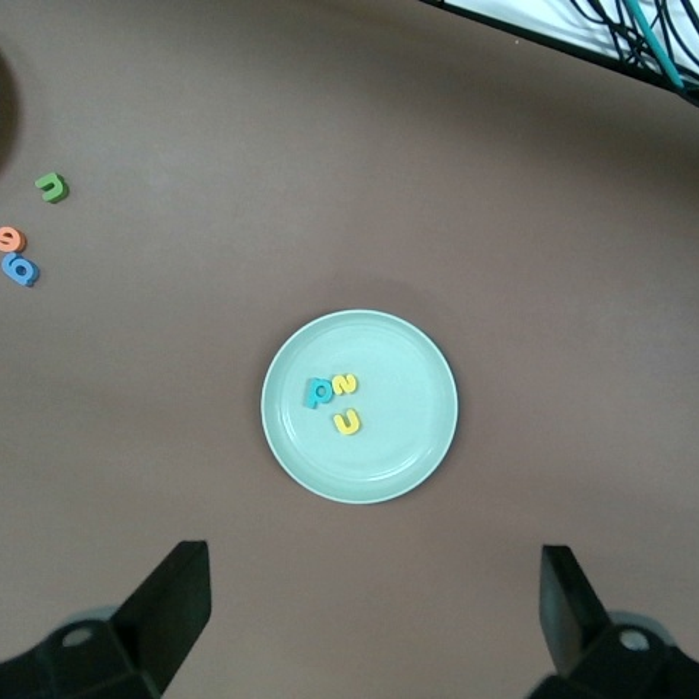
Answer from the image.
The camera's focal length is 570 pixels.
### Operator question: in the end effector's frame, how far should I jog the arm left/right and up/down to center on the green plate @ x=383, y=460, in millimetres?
20 millimetres left, 104 millimetres down

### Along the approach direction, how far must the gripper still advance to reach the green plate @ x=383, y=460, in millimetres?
421 millimetres

